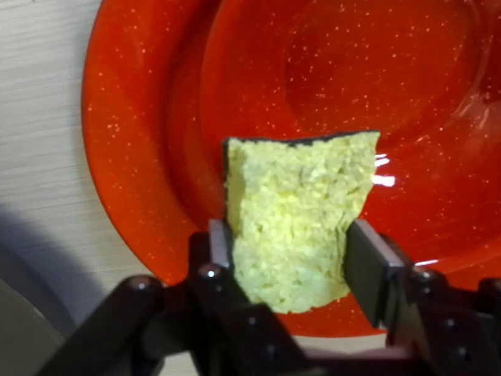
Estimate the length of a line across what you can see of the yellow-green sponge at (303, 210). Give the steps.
True size: about 6.1 cm
Edges: (300, 141), (309, 310)
Size in pixels = sqrt((309 - 300)^2 + (310 - 141)^2) = 169 px
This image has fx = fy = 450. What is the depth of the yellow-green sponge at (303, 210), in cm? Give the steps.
Distance = focal length * true size / size in pixels = 450 * 6.1 / 169 = 16.2 cm
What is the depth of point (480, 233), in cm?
20.9
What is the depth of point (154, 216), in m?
0.24
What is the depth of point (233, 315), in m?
0.10
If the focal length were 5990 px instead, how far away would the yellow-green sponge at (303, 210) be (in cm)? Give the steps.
Distance = focal length * true size / size in pixels = 5990 * 6.1 / 169 = 216.2 cm
